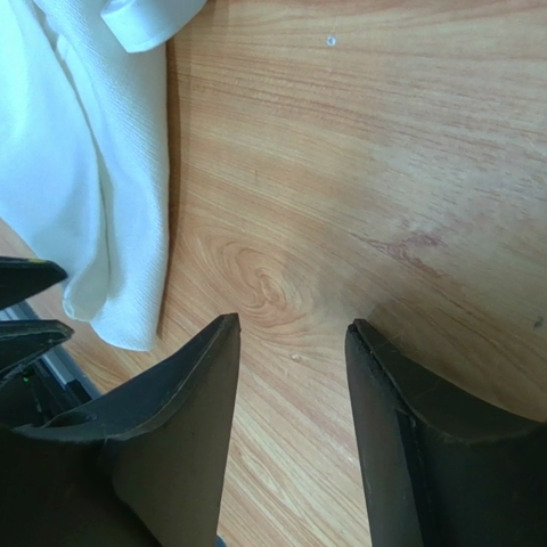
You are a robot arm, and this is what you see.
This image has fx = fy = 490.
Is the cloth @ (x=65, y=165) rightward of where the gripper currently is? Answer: No.
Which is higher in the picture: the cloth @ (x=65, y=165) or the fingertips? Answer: The cloth @ (x=65, y=165).
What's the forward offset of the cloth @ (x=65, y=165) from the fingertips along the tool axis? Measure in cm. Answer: Roughly 13.6cm.
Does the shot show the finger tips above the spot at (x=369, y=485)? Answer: Yes.
